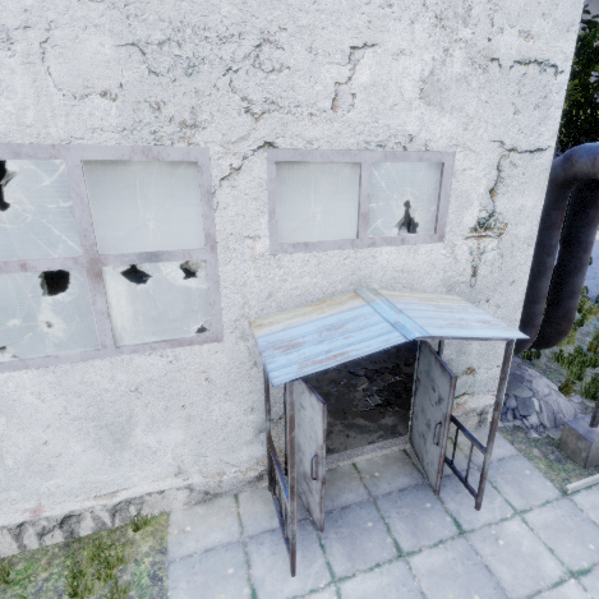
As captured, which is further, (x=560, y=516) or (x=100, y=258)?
(x=560, y=516)

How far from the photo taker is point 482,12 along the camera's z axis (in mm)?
4897

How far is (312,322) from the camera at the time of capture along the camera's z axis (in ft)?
17.2

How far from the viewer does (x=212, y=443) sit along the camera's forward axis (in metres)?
6.24

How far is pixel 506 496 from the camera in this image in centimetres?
640

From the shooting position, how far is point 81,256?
4903mm

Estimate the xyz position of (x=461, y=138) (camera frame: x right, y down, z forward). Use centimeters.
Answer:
(230, -228, 548)

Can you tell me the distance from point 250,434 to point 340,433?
2.09m

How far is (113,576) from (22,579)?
1165 millimetres

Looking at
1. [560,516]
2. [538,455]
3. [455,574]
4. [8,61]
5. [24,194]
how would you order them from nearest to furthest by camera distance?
[8,61] → [455,574] → [560,516] → [538,455] → [24,194]

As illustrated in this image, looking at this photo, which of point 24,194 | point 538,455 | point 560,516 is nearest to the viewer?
point 560,516

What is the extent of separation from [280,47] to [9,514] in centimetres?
667

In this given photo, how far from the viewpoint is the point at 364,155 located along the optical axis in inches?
207

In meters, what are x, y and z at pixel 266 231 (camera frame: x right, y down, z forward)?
(-0.40, -0.87, 5.26)

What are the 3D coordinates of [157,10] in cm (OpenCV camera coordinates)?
(-139, -288, 413)

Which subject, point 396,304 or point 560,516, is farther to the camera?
point 560,516

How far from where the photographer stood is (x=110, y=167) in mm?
20789

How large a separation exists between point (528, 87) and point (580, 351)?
741 centimetres

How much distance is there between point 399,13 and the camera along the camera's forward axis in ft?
15.3

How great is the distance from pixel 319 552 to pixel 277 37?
6517 millimetres

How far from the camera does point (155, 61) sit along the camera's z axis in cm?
429

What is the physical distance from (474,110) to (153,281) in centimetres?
981

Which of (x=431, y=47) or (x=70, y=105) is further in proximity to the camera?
(x=431, y=47)
